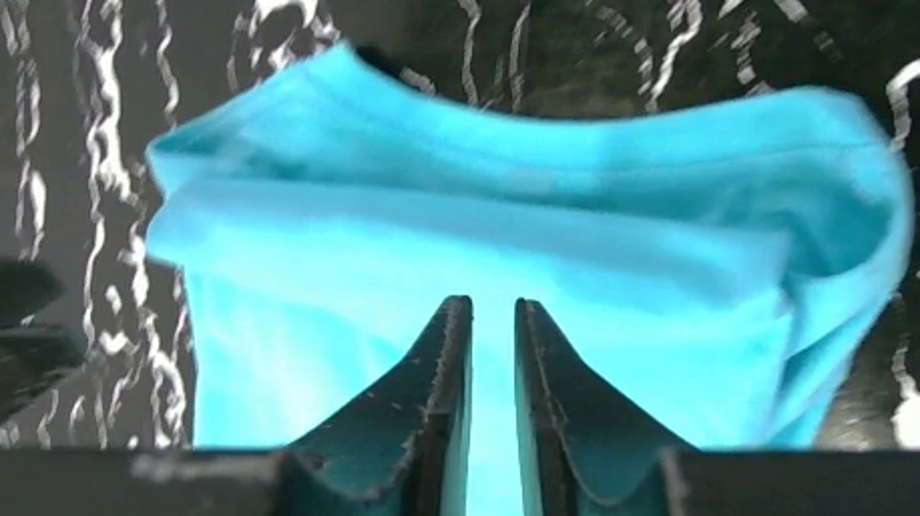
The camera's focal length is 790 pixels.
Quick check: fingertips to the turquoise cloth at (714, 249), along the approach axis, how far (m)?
0.035
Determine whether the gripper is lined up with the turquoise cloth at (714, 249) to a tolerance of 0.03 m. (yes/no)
no
